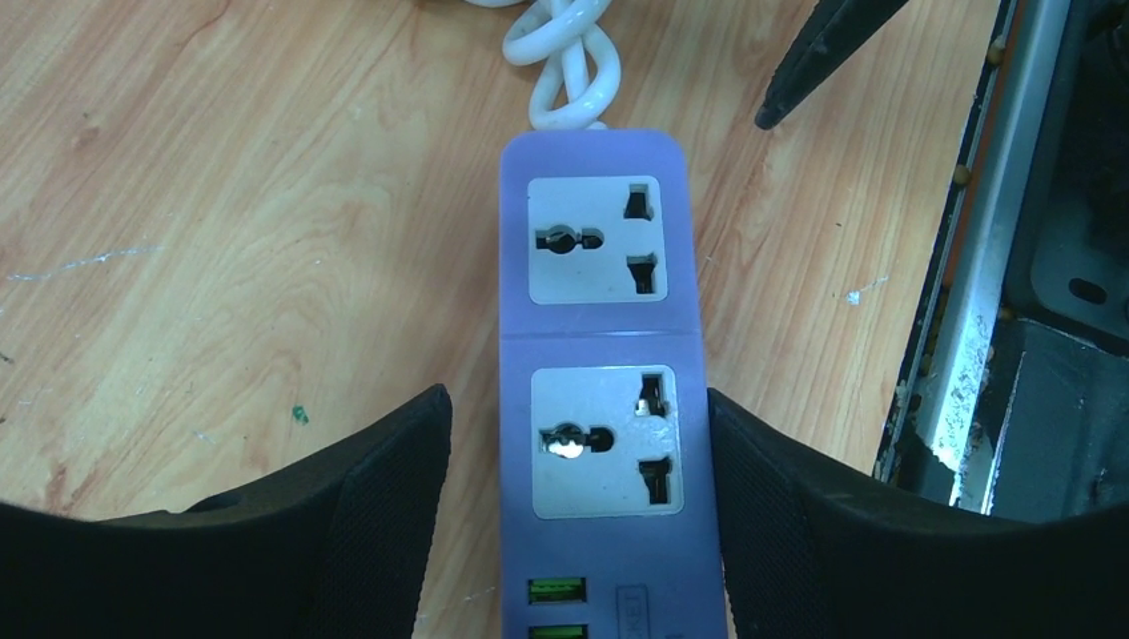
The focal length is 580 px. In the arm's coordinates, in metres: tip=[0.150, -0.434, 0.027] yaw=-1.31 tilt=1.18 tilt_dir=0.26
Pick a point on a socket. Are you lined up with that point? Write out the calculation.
Socket: at (605, 451)
Spot straight below the gripper: (572, 397)
Error right in the image ~ 0.007 m
Error up in the image ~ -0.015 m
Image right, in the arm's axes = (cos(yaw), sin(yaw)) = (cos(-1.31), sin(-1.31)) = (0.258, -0.966)
Image up, in the arm's axes = (-sin(yaw), cos(yaw)) = (0.966, 0.258)
Move = error right * image right + error up * image up = 0.007 * (0.258, -0.966) + (-0.015) * (0.966, 0.258) = (-0.013, -0.011) m
Goal = tip + move = (0.150, -0.434) + (-0.013, -0.011) = (0.137, -0.445) m
Distance to move = sqrt((-0.013)**2 + (-0.011)**2) = 0.017 m
Lined up (within 0.02 m)? 0.017 < 0.02, so yes
